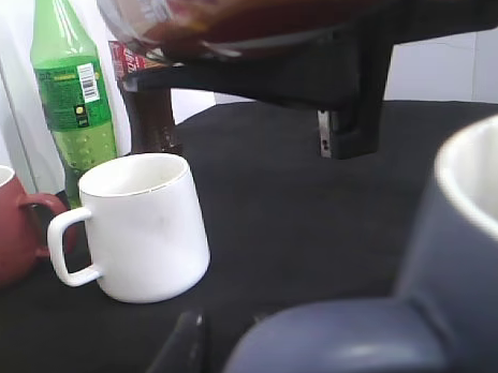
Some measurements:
Is the white mug @ (x=140, y=229) too wide for gripper fingers that max out at 26 centimeters?
A: Yes
B: No
B

Down or up in the picture: which way must the tall green bottle @ (x=68, y=84) go to end up at the white mug @ (x=140, y=229)?
A: up
B: down
B

